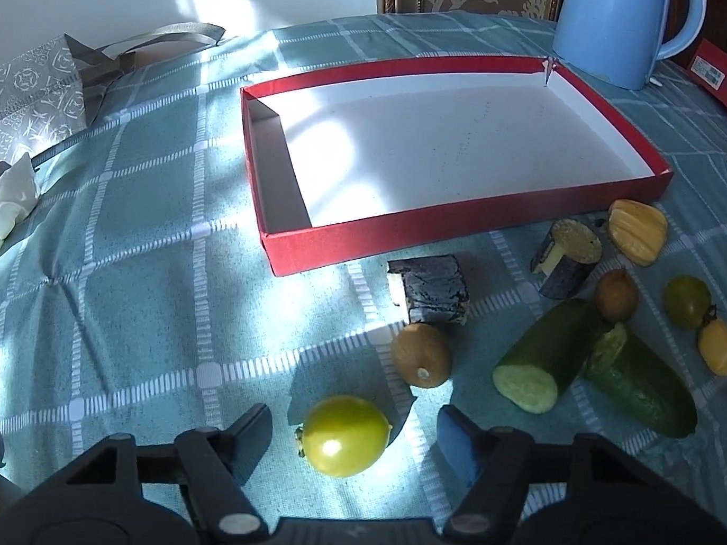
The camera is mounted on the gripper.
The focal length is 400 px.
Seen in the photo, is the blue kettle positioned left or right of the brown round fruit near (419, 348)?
Right.
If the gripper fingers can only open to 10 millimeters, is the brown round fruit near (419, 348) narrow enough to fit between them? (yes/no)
No.
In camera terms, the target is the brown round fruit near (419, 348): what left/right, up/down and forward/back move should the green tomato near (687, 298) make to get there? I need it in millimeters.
177 millimeters to the left, 25 millimeters down, 9 millimeters back.
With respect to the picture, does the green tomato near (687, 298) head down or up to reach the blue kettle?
Up.
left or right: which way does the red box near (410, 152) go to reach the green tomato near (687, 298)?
Right.
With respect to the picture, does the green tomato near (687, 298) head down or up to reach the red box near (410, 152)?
Up.
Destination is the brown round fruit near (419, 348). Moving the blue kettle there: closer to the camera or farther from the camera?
Closer.
